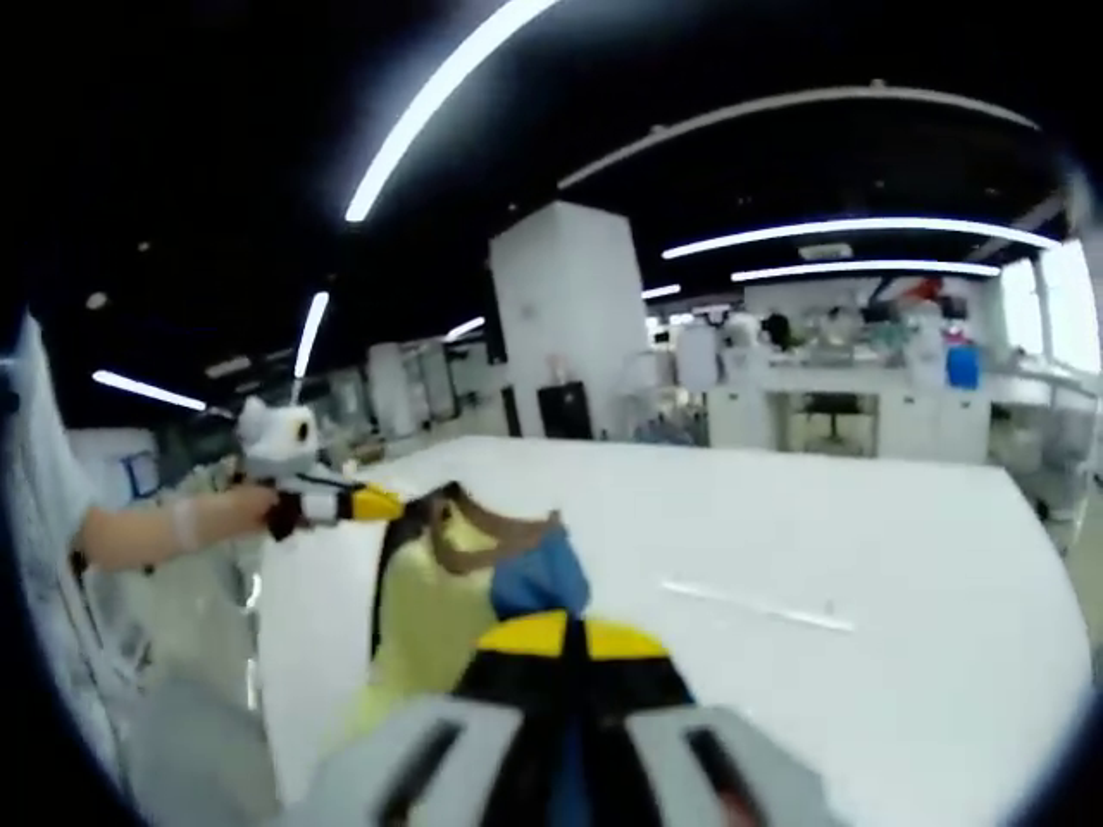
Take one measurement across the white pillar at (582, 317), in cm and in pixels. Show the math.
Actual size ~ 138.4 cm
Endpoints: (504, 330), (646, 308)
Size in pixels = sqrt((646 - 504)**2 + (330 - 308)**2) = 144 px
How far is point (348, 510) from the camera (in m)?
0.283
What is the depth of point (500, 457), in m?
1.390
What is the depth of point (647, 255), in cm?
475.8
